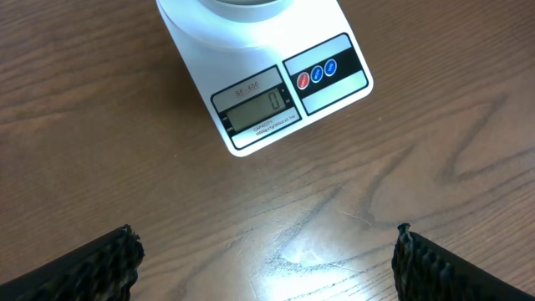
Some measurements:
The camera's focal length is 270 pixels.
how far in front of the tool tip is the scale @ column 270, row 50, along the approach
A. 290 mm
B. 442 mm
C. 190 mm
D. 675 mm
C
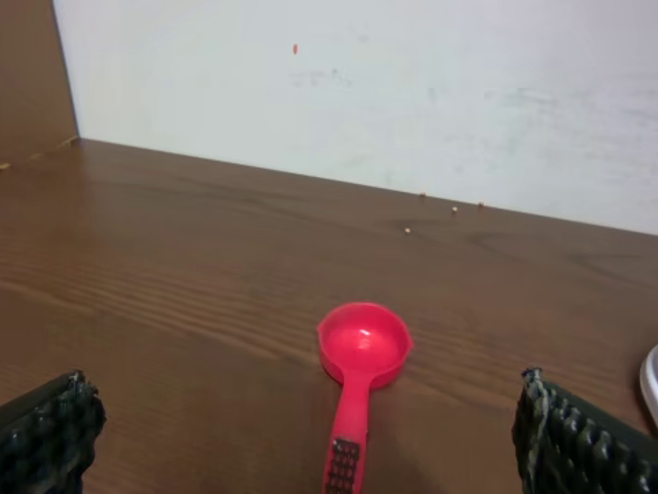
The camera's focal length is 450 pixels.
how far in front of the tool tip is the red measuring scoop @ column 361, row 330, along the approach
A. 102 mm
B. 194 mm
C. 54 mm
B
